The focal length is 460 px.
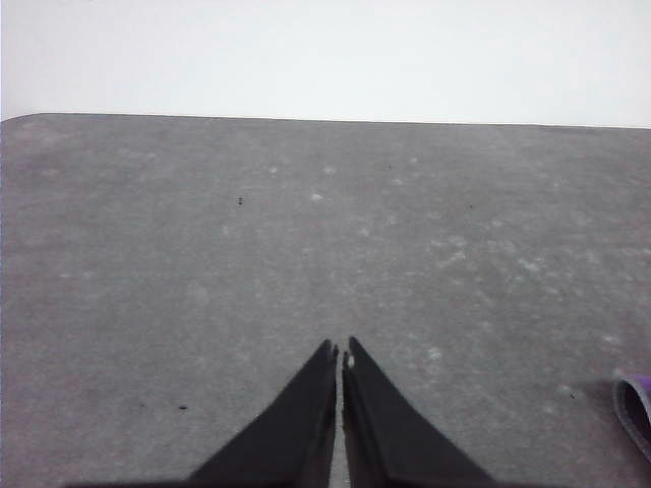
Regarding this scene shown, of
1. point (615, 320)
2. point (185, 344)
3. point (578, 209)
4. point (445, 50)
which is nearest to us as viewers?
point (185, 344)

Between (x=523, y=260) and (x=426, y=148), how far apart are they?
0.277 metres

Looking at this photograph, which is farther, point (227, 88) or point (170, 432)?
point (227, 88)

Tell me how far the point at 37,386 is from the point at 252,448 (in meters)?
0.245

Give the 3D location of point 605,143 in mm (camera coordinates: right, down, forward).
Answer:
(394, -147, 687)

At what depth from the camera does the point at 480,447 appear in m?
0.240

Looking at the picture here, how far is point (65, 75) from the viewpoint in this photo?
644 mm

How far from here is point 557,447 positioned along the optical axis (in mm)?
242

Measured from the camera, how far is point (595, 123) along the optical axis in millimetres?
732

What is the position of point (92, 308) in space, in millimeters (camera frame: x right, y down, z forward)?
(-169, 45, 318)

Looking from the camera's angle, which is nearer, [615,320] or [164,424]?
[164,424]

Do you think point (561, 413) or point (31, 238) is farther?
point (31, 238)

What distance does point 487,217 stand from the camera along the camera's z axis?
463mm

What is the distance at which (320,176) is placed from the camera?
0.531m

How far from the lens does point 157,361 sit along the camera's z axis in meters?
0.280

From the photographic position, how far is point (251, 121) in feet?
2.296

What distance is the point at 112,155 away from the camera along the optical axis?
55.2 centimetres

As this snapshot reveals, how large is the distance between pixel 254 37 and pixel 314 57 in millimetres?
85

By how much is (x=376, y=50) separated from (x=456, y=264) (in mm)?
397

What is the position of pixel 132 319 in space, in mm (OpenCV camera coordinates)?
(-137, 51, 310)

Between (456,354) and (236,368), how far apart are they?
0.138 meters

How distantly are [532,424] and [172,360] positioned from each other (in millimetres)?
210

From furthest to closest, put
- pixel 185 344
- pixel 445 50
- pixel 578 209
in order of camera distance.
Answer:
pixel 445 50, pixel 578 209, pixel 185 344
